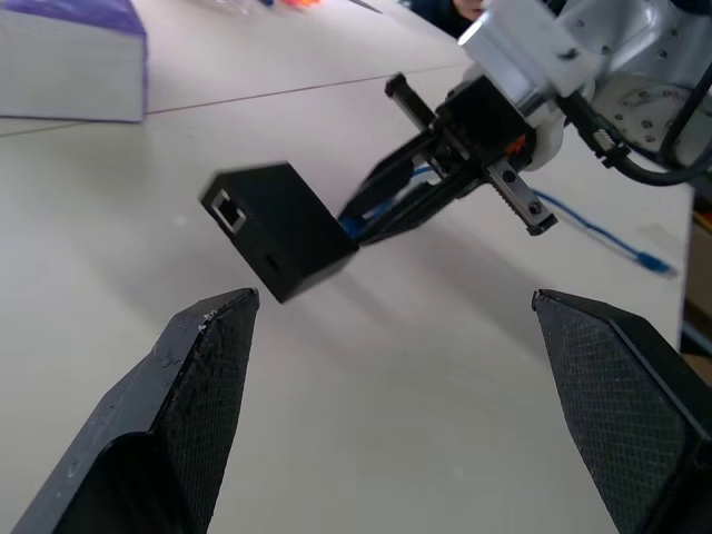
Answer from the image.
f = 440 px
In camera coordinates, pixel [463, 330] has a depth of 0.26 m.
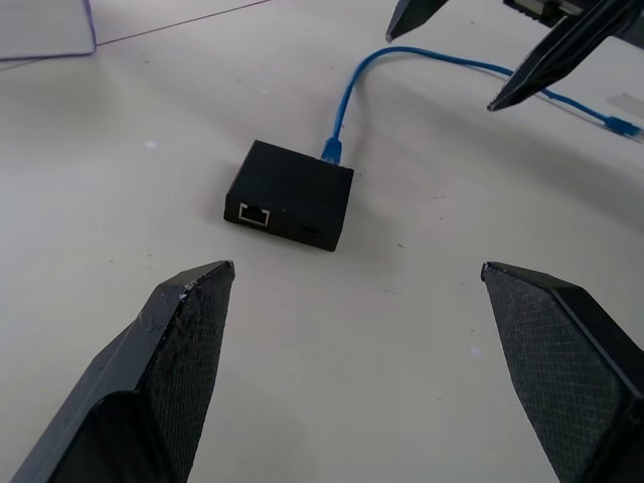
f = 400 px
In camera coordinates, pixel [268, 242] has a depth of 0.19 m.
